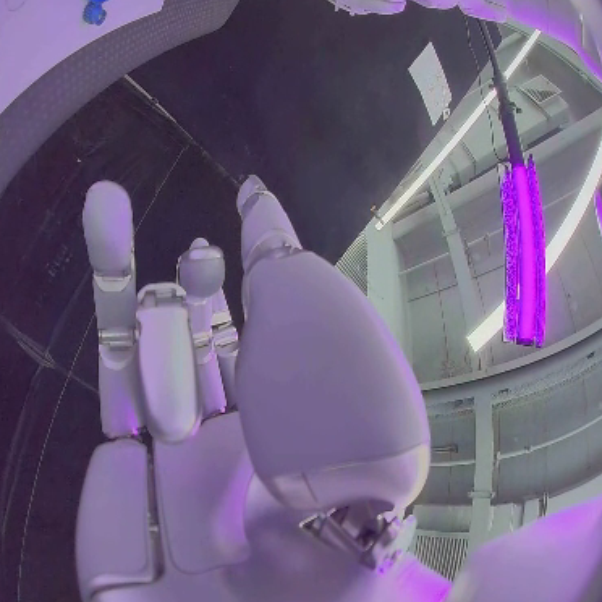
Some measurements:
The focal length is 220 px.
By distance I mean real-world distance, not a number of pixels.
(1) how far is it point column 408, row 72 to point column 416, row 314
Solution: 7.7 ft.
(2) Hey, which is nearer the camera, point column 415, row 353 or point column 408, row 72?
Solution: Point column 408, row 72.
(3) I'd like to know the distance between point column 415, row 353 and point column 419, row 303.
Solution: 1.7 ft.
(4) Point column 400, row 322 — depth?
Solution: 8.2 ft.
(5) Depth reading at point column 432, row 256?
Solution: 8.5 ft.
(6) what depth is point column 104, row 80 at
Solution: 0.5 ft.
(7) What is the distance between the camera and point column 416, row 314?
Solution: 8.7 ft.
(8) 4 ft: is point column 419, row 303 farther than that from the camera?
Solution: Yes.
